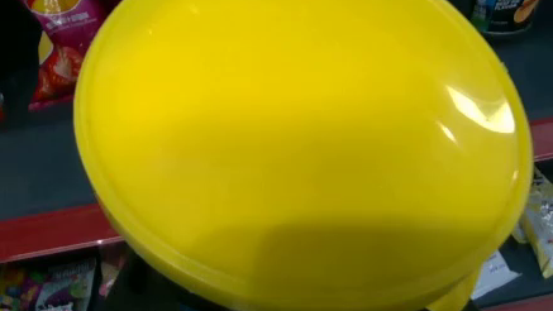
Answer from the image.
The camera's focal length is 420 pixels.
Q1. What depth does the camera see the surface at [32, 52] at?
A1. about 53.7 cm

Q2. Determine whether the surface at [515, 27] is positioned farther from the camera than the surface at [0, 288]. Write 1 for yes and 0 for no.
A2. 0

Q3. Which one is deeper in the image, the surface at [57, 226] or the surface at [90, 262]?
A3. the surface at [90, 262]

